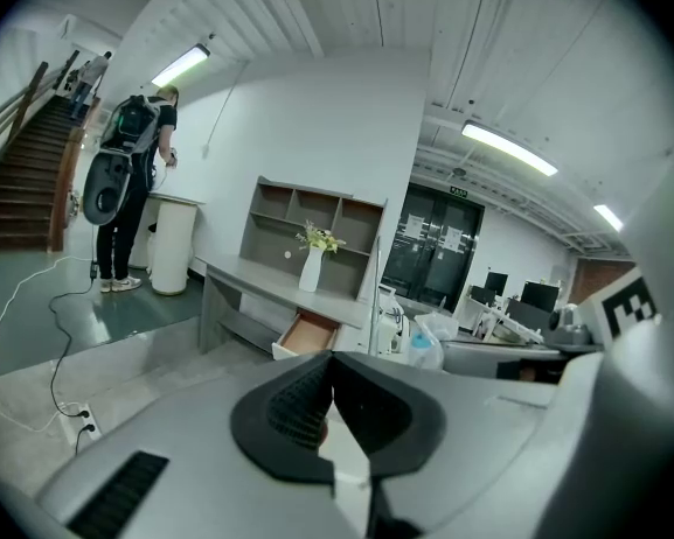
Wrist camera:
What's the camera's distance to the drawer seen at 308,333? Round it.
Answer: 0.8 meters
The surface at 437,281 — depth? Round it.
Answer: 3.4 meters
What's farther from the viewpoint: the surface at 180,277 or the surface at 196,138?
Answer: The surface at 196,138
